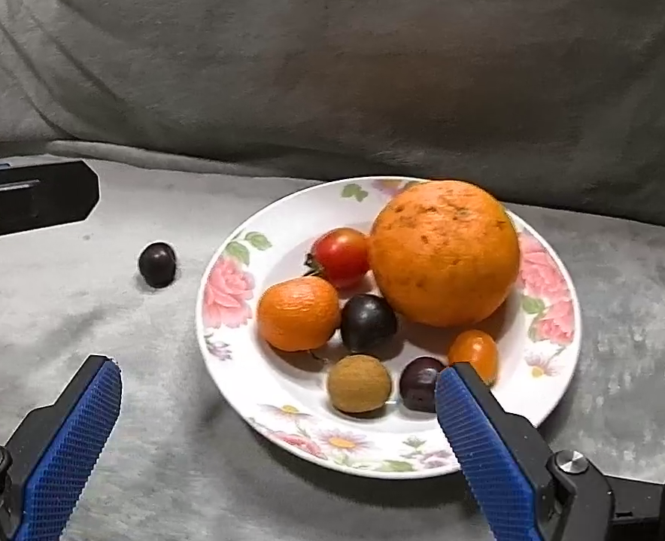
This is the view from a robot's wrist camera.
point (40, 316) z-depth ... 9.4 in.
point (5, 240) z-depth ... 11.5 in.
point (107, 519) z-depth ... 6.1 in.
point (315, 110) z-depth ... 11.4 in.
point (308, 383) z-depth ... 8.0 in.
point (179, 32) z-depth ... 10.5 in.
